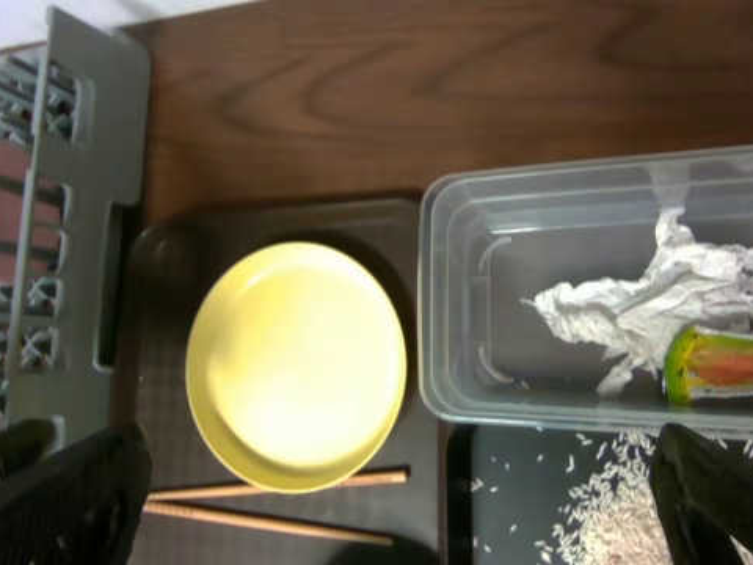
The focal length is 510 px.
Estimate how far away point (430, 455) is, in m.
0.36
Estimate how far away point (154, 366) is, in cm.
44.5
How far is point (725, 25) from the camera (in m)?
0.34
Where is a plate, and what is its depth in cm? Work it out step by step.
Position in the image: (295, 353)
Edges: (295, 242), (295, 492)
Apparent size = 492 - 242 = 250 px
Real size ~ 18.7 cm
Depth = focal length * real size / apparent size = 510 * 18.7 / 250 = 38.1 cm
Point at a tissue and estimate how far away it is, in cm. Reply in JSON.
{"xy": [720, 287], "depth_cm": 29.5}
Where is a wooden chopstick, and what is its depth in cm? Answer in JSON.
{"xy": [221, 517], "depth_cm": 40.4}
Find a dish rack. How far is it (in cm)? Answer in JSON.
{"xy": [82, 77], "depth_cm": 42.9}
